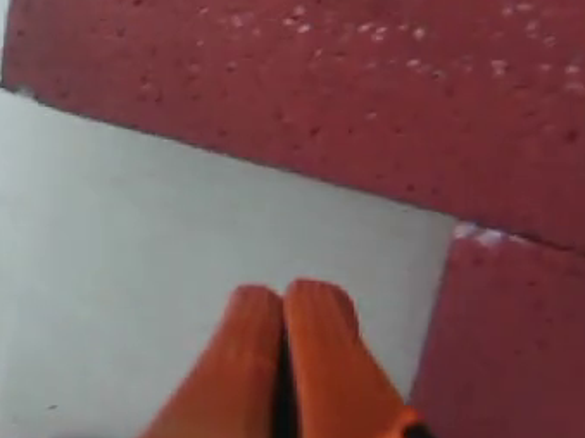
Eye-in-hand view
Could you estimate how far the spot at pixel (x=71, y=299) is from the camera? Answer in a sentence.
It's 29.0 centimetres away.
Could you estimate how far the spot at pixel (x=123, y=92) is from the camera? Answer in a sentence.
It's 21.6 centimetres away.
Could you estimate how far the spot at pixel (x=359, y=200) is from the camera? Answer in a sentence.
It's 25.0 centimetres away.
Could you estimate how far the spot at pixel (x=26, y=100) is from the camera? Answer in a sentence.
It's 27.8 centimetres away.
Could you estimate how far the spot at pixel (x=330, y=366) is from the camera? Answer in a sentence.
It's 9.4 centimetres away.
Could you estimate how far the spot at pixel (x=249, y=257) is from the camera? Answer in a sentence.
It's 26.6 centimetres away.
